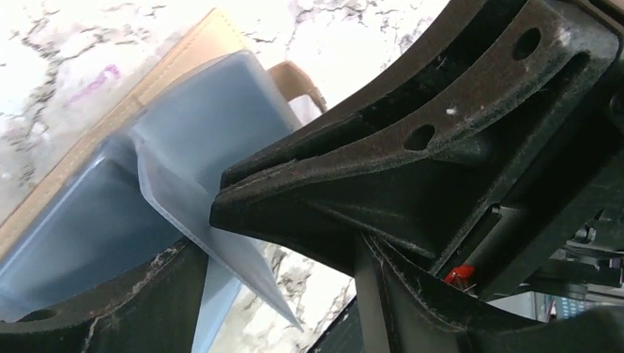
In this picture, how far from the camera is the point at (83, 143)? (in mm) approximately 150 millimeters
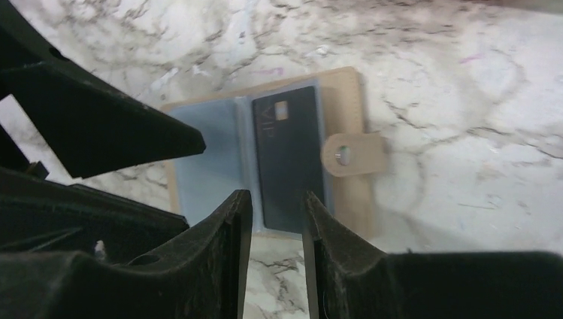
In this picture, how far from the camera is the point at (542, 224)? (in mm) approximately 162 millimeters
